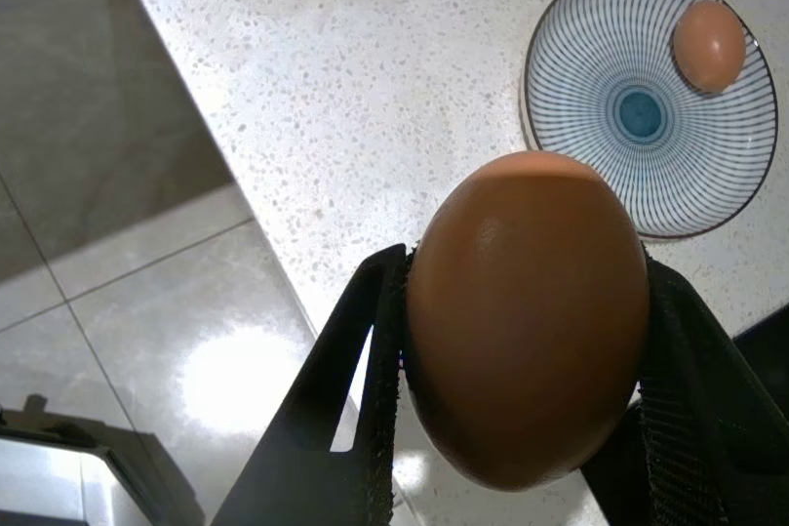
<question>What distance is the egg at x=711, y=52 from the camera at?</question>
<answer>~15.7 inches</answer>
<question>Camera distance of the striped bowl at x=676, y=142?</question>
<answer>~16.3 inches</answer>
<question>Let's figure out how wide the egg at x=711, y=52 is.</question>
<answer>~1.7 inches</answer>
